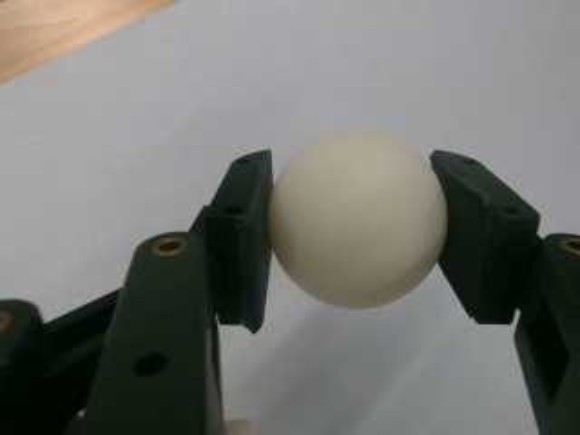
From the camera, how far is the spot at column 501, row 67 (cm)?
22.2 cm

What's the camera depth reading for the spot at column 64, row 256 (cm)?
17.3 cm

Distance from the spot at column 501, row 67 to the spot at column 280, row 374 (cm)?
21.0 cm

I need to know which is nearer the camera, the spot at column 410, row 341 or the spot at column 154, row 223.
The spot at column 410, row 341

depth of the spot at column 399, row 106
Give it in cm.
20.9 cm

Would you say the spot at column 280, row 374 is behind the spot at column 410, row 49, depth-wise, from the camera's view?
No

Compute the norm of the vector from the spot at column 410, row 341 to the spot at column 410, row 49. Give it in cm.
17.1 cm

